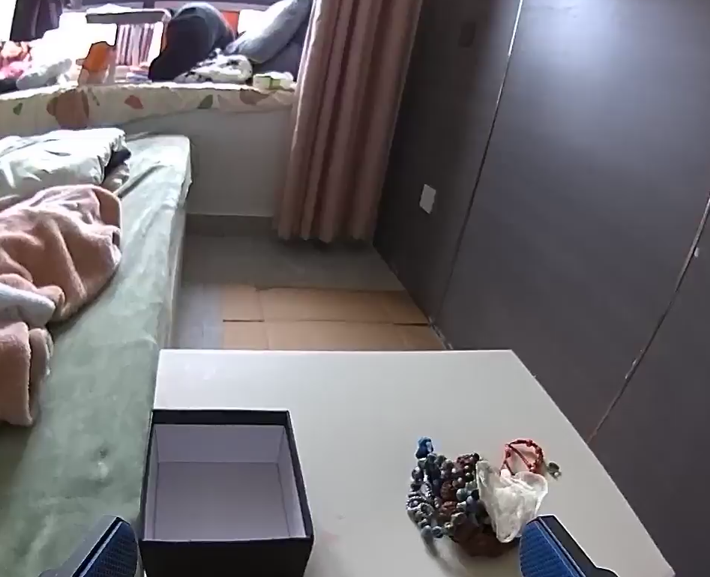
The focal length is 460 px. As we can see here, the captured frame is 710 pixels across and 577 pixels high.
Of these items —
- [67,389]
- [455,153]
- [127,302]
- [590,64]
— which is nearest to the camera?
[67,389]

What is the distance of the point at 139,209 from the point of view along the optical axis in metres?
0.846

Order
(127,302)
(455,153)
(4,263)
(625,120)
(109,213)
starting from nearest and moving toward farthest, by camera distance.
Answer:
1. (4,263)
2. (127,302)
3. (109,213)
4. (625,120)
5. (455,153)

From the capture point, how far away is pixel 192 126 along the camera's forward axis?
1690 mm

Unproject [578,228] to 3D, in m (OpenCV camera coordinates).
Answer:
(0.487, -0.151, 0.931)

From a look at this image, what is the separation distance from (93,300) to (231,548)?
425 mm

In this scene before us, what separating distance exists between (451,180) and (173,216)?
92.4cm

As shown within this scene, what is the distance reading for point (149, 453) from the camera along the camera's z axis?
0.271m

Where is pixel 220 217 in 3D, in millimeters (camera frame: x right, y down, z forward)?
(-566, -317, 1907)

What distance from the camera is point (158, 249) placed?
71.5 cm

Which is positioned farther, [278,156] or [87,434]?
[278,156]

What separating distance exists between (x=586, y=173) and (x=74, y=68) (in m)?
2.370

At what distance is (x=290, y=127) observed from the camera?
1.802 meters

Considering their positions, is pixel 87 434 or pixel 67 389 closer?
pixel 87 434

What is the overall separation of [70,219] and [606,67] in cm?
105.3

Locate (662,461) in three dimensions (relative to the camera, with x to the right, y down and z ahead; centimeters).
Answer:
(55.9, 27.3, 65.0)

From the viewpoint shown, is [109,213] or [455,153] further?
[455,153]

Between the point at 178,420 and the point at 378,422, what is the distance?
195 mm

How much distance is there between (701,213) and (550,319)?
0.458 m

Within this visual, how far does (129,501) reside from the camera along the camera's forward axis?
0.287 metres

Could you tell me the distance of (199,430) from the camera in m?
0.318

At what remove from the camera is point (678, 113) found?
0.662m

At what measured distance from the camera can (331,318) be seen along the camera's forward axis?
1.482 meters
